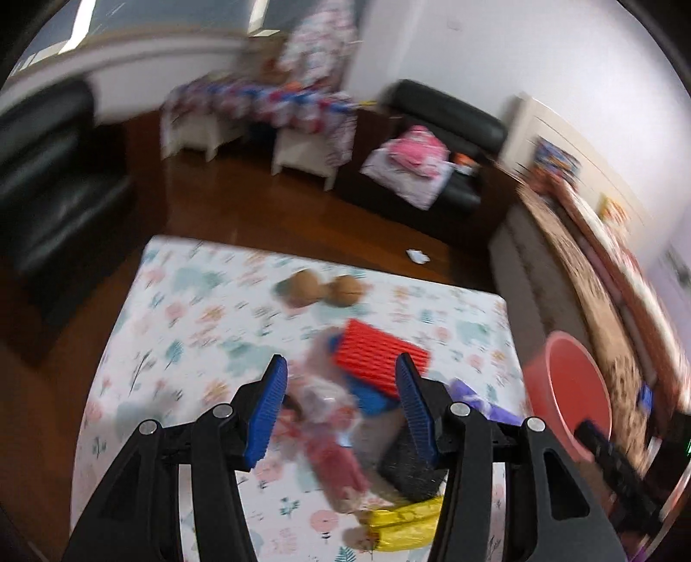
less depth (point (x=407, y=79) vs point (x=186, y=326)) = point (x=186, y=326)
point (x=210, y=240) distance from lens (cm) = 104.1
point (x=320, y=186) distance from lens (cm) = 152.8
